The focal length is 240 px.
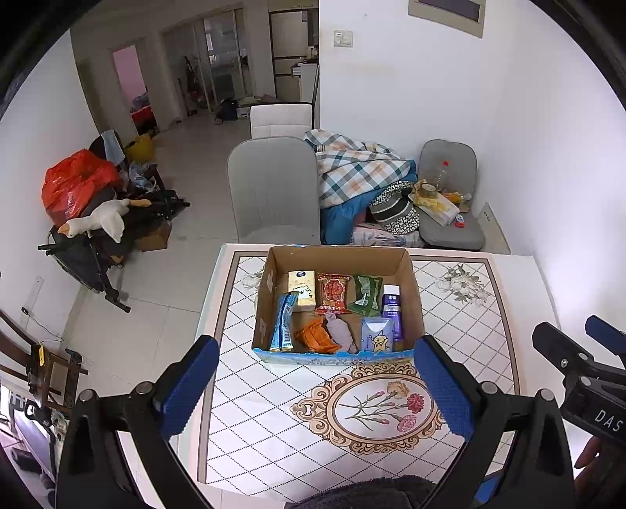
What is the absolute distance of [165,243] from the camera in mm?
1621

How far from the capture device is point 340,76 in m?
0.876

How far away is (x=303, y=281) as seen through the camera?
0.558 m

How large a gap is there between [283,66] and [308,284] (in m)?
3.728

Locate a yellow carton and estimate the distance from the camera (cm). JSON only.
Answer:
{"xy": [302, 288], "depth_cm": 54.7}

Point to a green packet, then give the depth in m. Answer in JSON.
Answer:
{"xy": [366, 294], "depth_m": 0.530}

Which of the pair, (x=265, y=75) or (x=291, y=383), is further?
(x=265, y=75)

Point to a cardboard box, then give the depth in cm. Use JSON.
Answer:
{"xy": [338, 256], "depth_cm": 56.8}

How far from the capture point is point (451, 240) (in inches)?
42.29

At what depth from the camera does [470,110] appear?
86.2cm

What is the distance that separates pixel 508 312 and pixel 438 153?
3.045 ft

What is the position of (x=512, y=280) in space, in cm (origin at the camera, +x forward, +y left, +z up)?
(60.5, -66.1, -4.7)

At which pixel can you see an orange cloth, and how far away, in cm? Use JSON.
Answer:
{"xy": [316, 335], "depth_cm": 48.2}

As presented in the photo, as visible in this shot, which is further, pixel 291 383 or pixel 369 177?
pixel 369 177

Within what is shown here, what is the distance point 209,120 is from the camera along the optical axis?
127.21 inches

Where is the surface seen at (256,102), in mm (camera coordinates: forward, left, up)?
(2996, 900, 2514)

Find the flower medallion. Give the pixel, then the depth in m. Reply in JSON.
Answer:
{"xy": [371, 407], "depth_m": 0.439}

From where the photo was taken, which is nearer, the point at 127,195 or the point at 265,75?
the point at 127,195

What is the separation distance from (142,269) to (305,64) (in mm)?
2278

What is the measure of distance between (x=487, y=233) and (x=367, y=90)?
0.969 metres

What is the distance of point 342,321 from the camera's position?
20.42 inches

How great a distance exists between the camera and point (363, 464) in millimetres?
365

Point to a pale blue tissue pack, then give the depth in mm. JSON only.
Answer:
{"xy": [376, 334], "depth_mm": 495}
